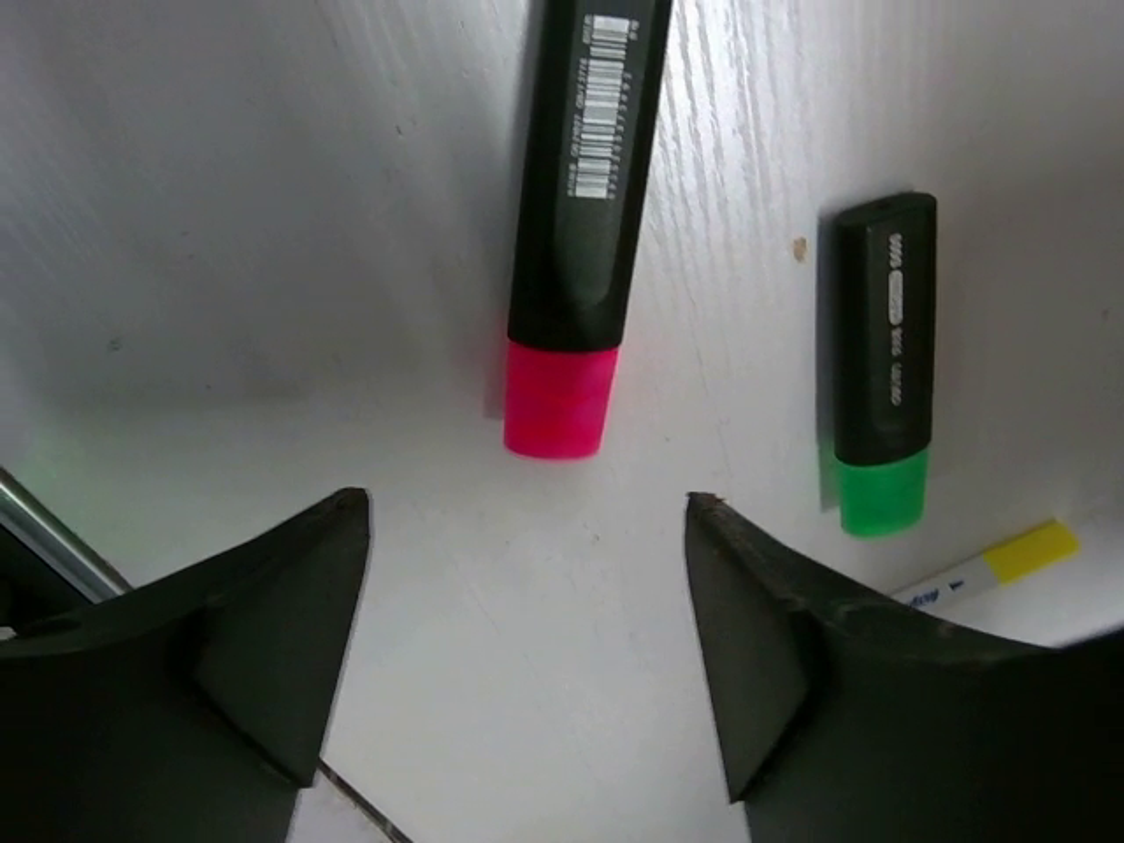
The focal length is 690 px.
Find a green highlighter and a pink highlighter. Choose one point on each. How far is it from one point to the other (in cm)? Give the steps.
Green highlighter: at (879, 352), depth ≈ 17.6 cm
Pink highlighter: at (564, 211), depth ≈ 14.2 cm
Offset across the image ≈ 8.5 cm
Depth offset = 17.6 − 14.2 = 3.4 cm
Total distance = √(offset across the image² + depth offset²) = √(8.5² + 3.4²) = 9.2 cm
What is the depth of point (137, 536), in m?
0.19
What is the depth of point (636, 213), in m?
0.15
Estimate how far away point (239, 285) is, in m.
0.15
